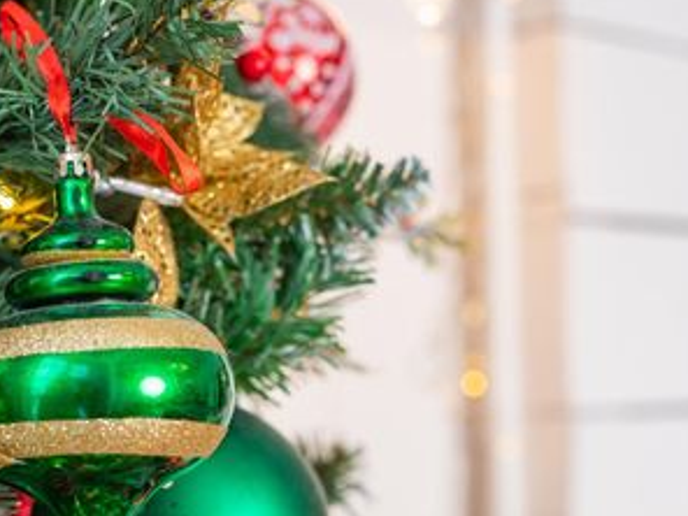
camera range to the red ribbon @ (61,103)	564 millimetres
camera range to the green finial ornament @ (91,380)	532 millimetres
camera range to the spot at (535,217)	1445 millimetres
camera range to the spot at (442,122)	1408 millimetres
